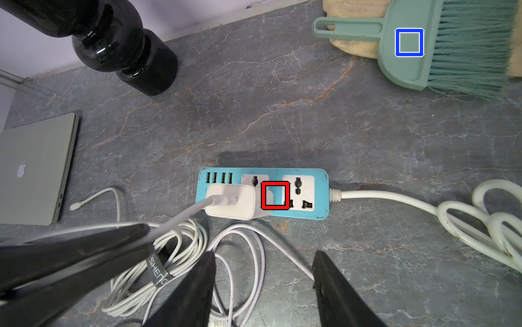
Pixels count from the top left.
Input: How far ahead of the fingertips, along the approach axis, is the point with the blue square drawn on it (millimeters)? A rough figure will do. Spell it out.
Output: One hundred seventy-one millimetres.
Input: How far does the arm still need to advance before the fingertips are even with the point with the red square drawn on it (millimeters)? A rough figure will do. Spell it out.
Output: One hundred millimetres.
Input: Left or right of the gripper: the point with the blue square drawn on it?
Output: Right.
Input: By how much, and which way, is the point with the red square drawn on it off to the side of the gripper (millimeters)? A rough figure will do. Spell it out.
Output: Fifteen millimetres to the right.
